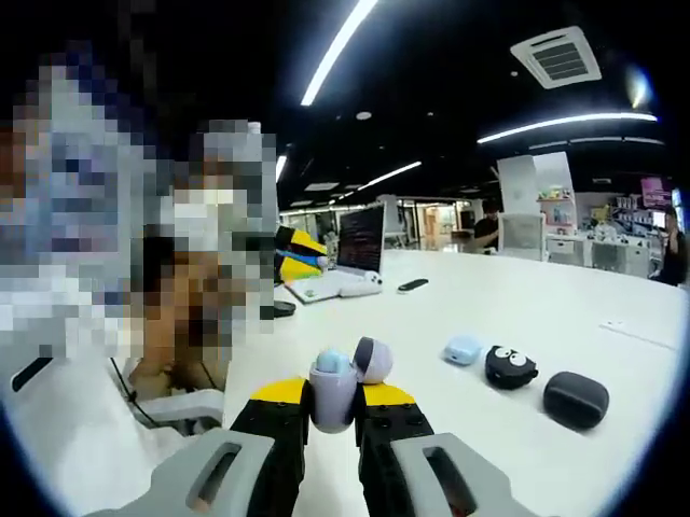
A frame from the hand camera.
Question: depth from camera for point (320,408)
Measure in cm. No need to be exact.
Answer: About 9 centimetres.

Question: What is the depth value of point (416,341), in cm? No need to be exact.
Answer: About 34 centimetres.

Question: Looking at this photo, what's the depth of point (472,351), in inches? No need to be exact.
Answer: About 10 inches.

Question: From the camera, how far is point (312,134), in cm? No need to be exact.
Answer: About 309 centimetres.

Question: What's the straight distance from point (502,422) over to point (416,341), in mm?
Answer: About 206 millimetres.

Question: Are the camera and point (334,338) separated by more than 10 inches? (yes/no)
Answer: Yes.

